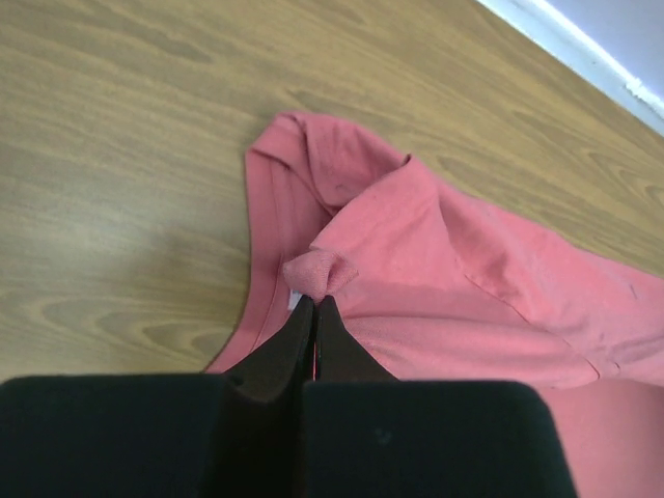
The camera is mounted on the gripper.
Prompt: What's the camera depth reading for point <101, 230>? Measure in m. No need to be exact. Tell me briefly.
Response: Somewhere near 0.22 m.

Prompt: Identify whichever of point <411, 83> and point <390, 205> lies farther from the camera. Answer in a sentence.
Response: It's point <411, 83>.

Prompt: From this vantage point, how far off is point <418, 170>? Measure in m. No need to be exact. Tell me briefly.
Response: 0.26 m, roughly.

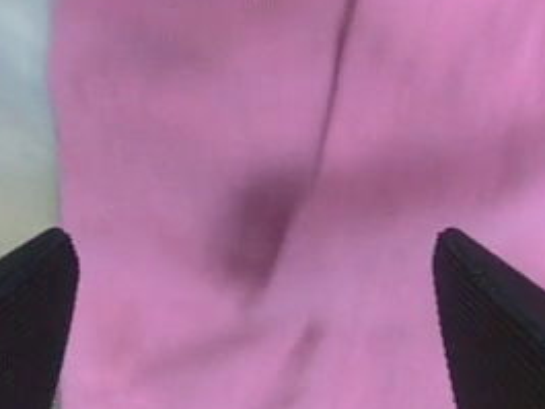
Prompt: What's the camera depth reading for point <38, 299>? Measure in m. No need to be exact. Tell me briefly.
Response: Somewhere near 0.13 m.

Prompt: From this vantage point, how far off is point <498, 190>? Measure in m. No need to be exact. Tell me briefly.
Response: 0.23 m, roughly.

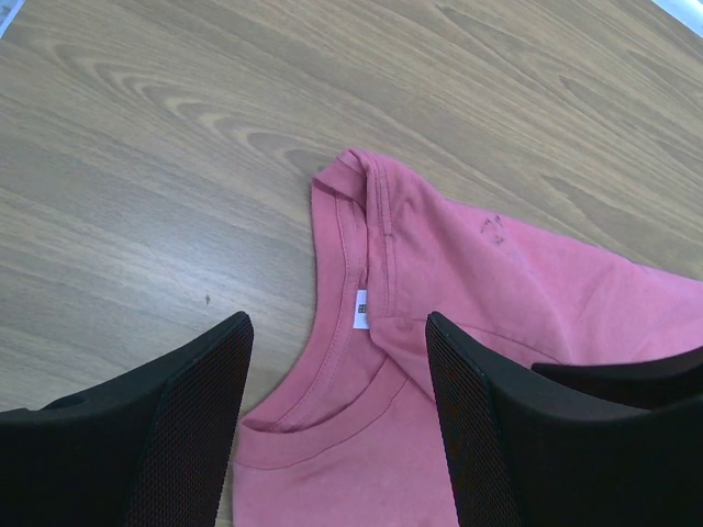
Prompt: What's the camera depth reading for point <258, 416>? Measure in m. No need to be exact. Tell me briefly.
Response: Somewhere near 0.25 m.

Prompt: From this vantage point, how far off is point <19, 27>? Measure in m. No need to be exact. Tell me briefly.
Response: 0.24 m, roughly.

